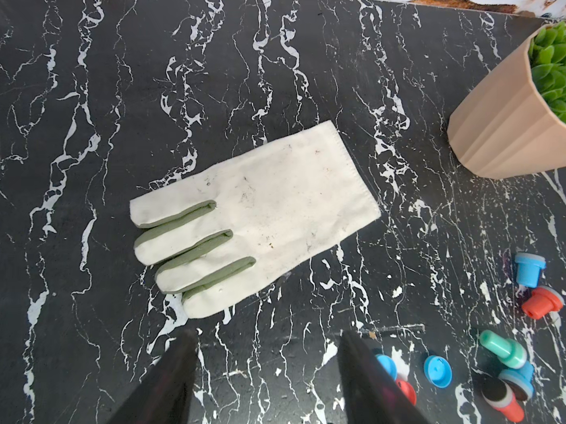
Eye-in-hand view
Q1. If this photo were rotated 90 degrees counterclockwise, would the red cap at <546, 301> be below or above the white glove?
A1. Above

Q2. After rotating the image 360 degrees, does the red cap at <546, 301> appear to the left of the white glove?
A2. No

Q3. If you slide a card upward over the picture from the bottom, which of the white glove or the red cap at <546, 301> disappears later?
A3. The white glove

